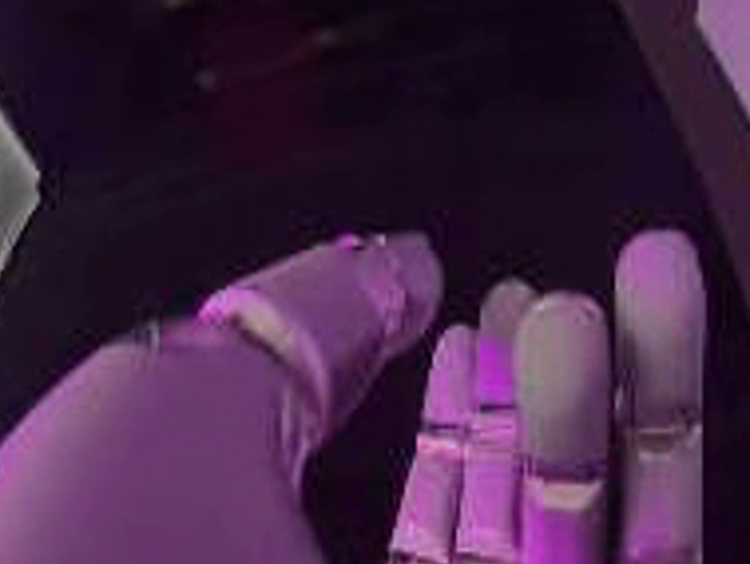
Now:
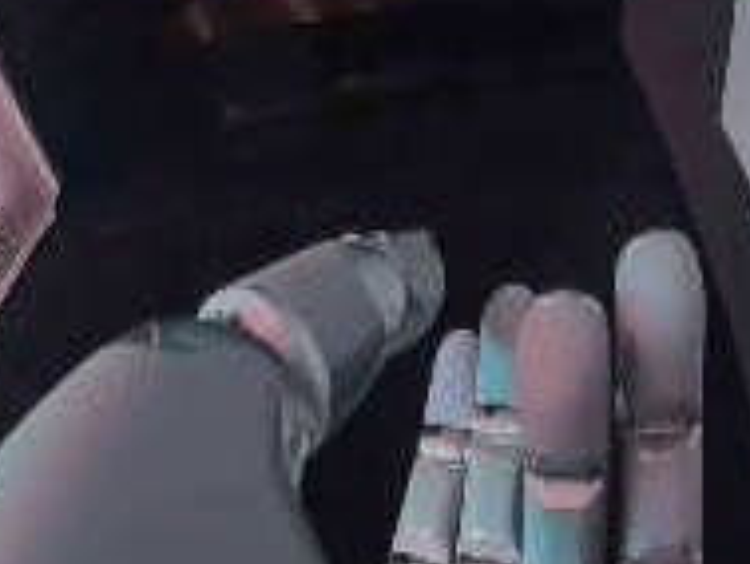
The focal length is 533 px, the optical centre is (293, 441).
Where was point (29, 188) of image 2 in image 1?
[9, 176]
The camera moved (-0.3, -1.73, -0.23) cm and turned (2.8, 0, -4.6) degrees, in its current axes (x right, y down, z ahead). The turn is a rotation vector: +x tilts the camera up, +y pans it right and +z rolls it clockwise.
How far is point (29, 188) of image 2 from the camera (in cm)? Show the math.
Match in image 1: (9, 176)
Lens distortion: too large to triangulate
Depth ≈ 139.0 cm
